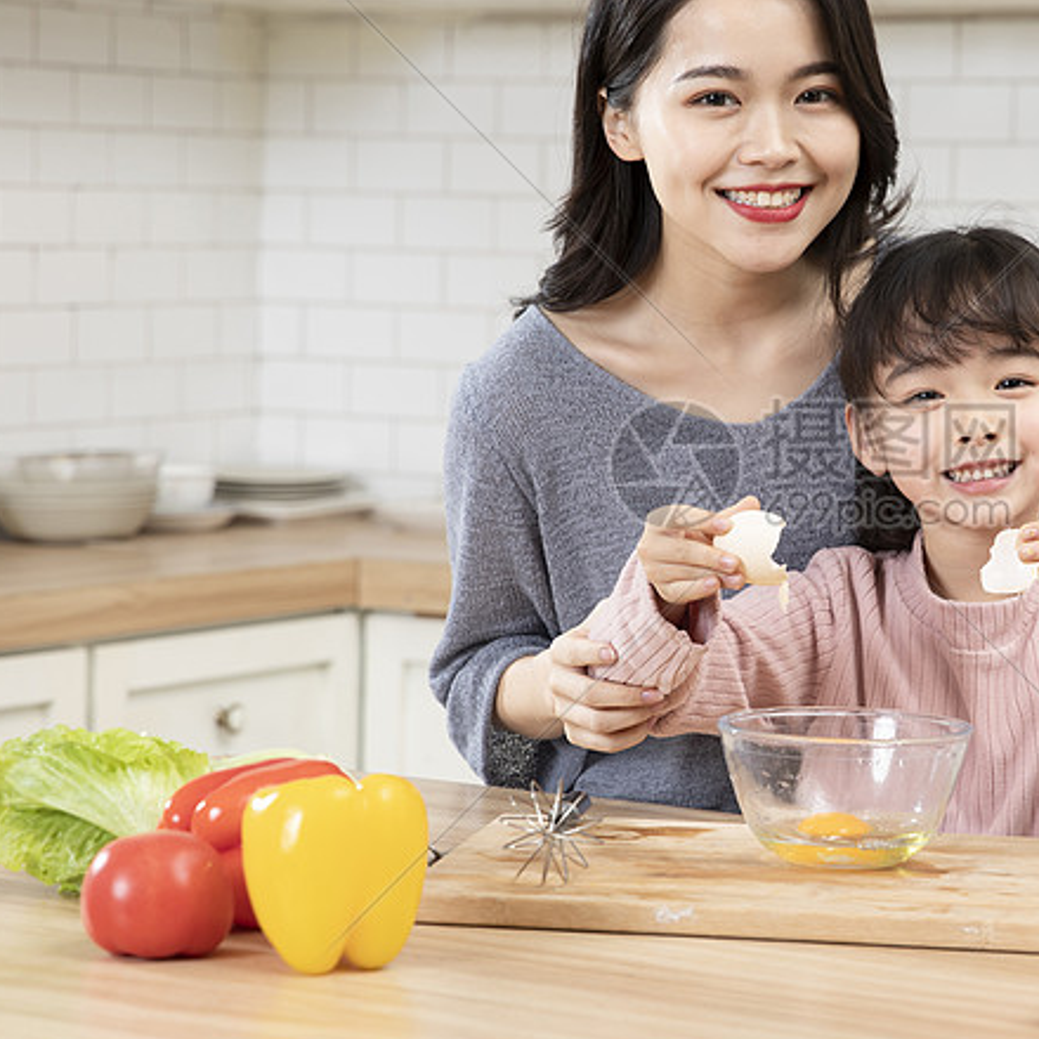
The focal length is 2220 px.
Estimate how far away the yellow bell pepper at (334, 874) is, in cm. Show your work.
Opposite edges: (326, 775), (326, 973)
Real size ≈ 12.3 cm
Size in the image = 973 − 775 = 198 px
Depth = focal length × real size ÷ size in the image = 2220 × 12.3 ÷ 198 = 137.9 cm
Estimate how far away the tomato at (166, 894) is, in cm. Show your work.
Opposite edges: (79, 896), (233, 897)
Real size ≈ 9.6 cm
Size in the image = √((233 − 79)² + (897 − 896)²) = 154 px
Depth = focal length × real size ÷ size in the image = 2220 × 9.6 ÷ 154 = 138.4 cm
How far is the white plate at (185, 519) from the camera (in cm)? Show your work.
Opposite edges: (146, 523), (236, 516)
Real size ≈ 15.2 cm
Size in the image = √((236 − 146)² + (523 − 516)²) = 90 px
Depth = focal length × real size ÷ size in the image = 2220 × 15.2 ÷ 90 = 374.9 cm
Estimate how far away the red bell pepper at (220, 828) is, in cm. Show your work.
Opposite edges: (330, 761), (233, 925)
Real size ≈ 13.2 cm
Size in the image = √((330 − 233)² + (925 − 761)²) = 191 px
Depth = focal length × real size ÷ size in the image = 2220 × 13.2 ÷ 191 = 153.4 cm
